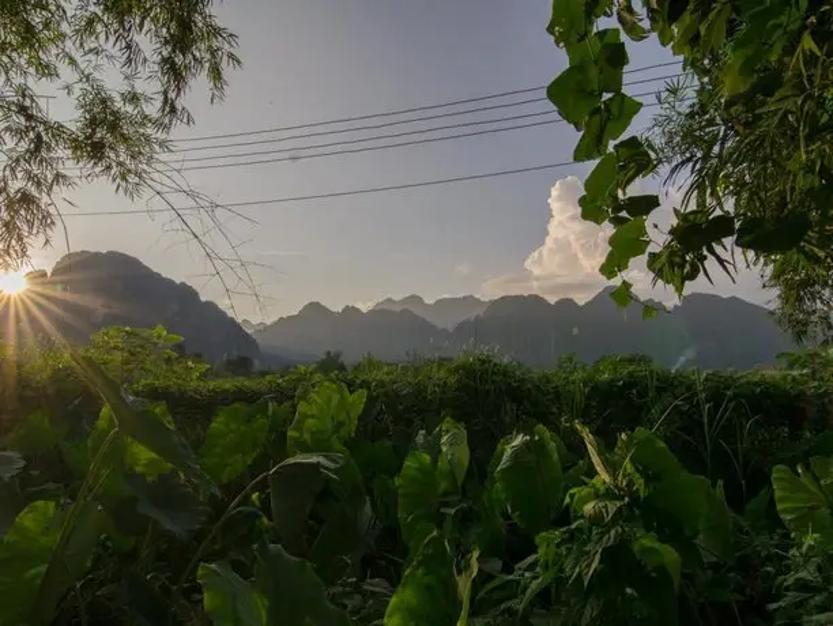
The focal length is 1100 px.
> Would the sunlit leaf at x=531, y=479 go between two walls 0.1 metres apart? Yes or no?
no
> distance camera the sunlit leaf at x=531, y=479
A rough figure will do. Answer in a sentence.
From the look of it, the sunlit leaf at x=531, y=479 is 4.0 metres from the camera.
